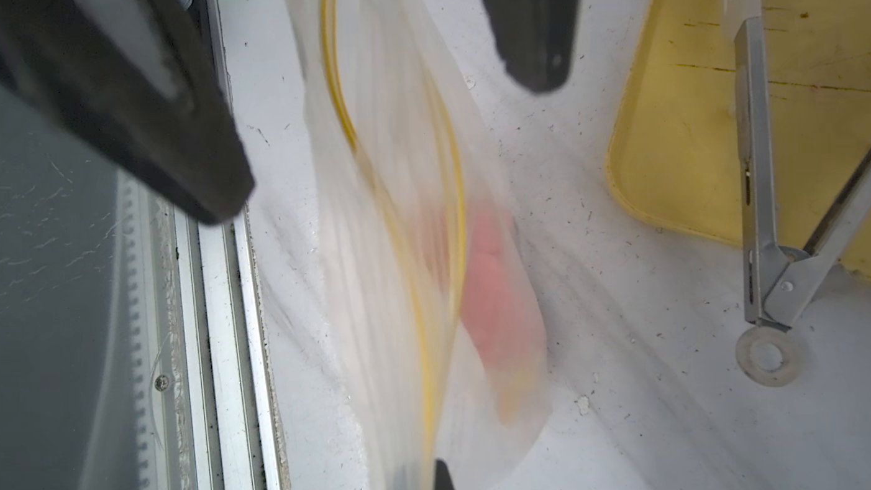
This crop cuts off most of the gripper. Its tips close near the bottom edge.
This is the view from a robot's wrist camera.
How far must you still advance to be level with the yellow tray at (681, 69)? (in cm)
about 20.8 cm
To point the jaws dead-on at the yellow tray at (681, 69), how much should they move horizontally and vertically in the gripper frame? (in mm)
155 mm to the right, 65 mm up
